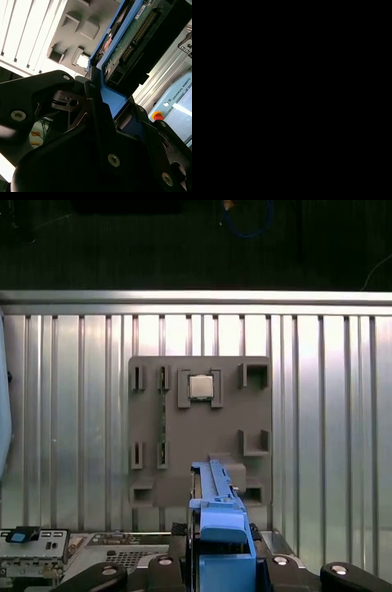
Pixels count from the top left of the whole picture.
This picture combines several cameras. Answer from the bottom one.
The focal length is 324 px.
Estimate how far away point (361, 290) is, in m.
1.330
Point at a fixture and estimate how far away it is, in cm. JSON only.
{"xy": [198, 429], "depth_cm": 46.5}
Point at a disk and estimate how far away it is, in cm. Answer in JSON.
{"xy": [219, 522], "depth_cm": 12.3}
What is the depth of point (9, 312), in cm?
47.3
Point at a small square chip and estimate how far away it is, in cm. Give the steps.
Location: (200, 388)
Edges: (201, 375), (201, 400)
Size in the image = 400 − 375 = 25 px
Actual size ≈ 3.6 cm
Distance = focal length × actual size ÷ size in the image = 324 × 3.6 ÷ 25 = 46.7 cm
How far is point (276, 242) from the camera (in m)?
1.323
